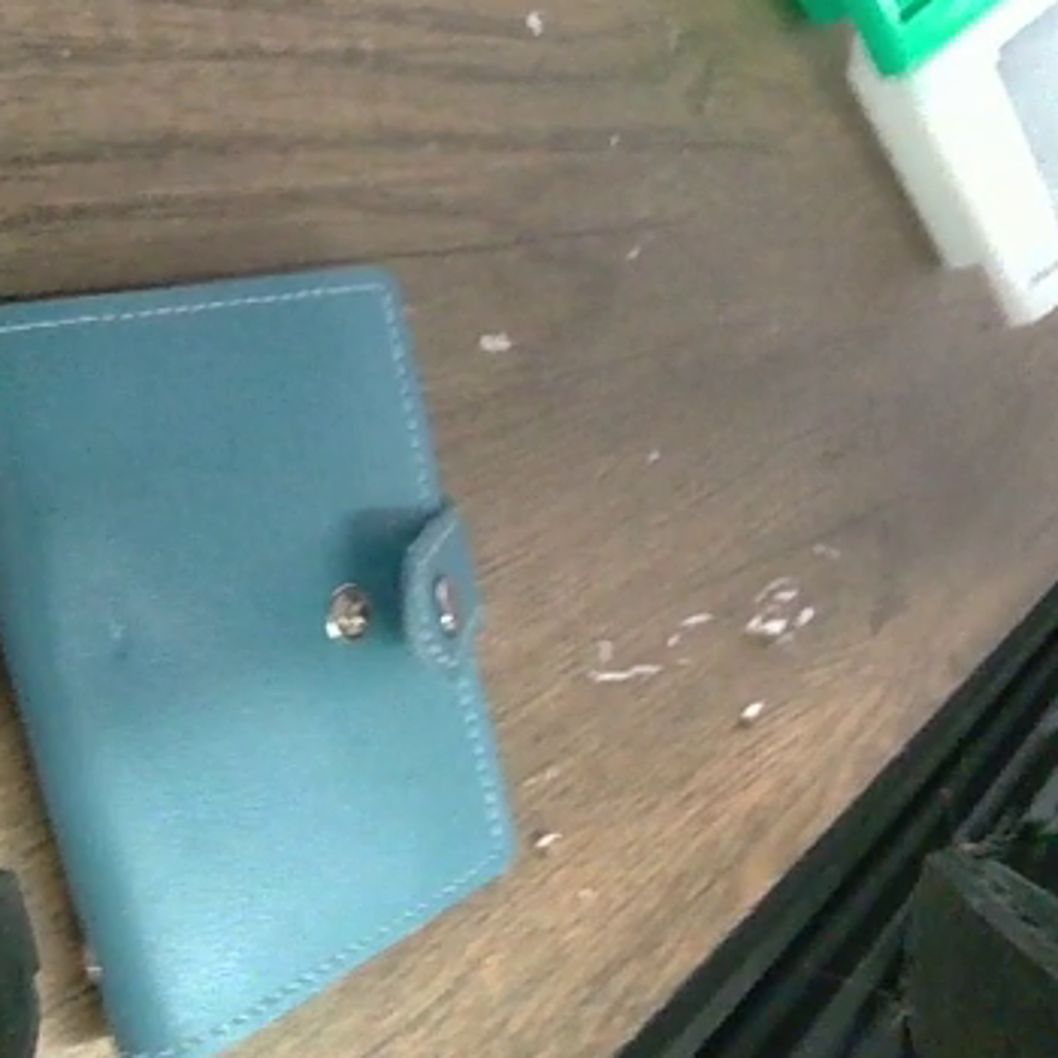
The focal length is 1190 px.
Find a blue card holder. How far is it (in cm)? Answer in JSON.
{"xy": [222, 542], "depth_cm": 16.9}
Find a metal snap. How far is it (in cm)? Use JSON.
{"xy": [349, 615], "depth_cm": 18.2}
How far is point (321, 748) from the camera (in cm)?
17.8
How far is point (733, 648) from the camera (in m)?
0.310
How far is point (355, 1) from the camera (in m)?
0.224
